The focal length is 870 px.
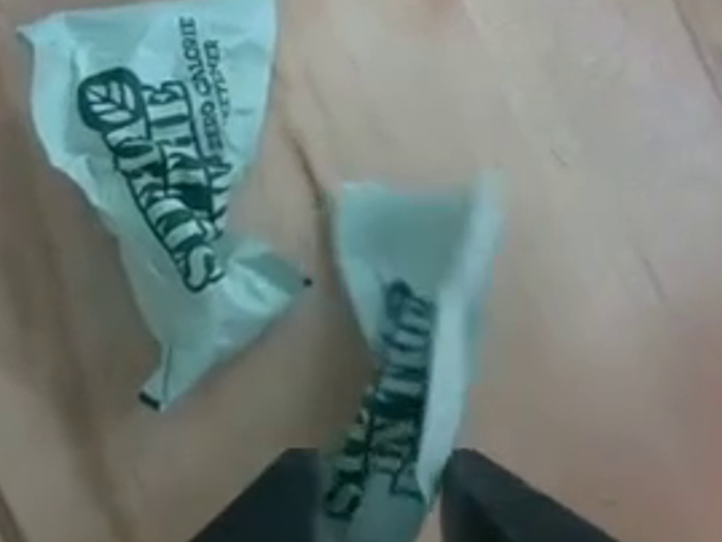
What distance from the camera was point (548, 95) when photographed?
0.132 m

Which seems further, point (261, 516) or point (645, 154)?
point (645, 154)

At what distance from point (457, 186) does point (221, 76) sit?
0.037 m

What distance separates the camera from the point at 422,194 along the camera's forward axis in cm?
12.5

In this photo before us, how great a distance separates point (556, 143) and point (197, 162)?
0.054 meters

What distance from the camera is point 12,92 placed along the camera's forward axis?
0.116 m

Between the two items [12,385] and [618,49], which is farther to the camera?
[618,49]

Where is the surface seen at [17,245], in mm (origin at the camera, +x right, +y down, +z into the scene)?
(-45, -3, 113)

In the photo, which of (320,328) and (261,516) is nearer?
(261,516)

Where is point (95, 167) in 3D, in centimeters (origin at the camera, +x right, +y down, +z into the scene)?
(-3.2, -1.2, 10.5)

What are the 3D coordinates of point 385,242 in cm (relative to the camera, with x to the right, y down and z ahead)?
(0.3, -0.4, 12.1)

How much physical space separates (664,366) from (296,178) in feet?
0.195

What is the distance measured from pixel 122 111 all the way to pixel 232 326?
2.9 centimetres

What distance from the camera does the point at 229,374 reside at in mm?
115

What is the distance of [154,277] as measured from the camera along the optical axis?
4.20 inches

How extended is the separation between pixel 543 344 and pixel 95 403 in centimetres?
6.2

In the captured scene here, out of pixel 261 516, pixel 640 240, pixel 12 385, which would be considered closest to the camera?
pixel 261 516

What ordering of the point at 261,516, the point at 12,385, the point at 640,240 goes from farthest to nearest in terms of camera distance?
the point at 640,240
the point at 12,385
the point at 261,516

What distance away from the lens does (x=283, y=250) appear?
4.72 inches

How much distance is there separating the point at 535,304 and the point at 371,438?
1.35 inches

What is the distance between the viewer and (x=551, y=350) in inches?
4.94

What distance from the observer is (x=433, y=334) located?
11.0 cm

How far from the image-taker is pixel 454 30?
0.429 ft
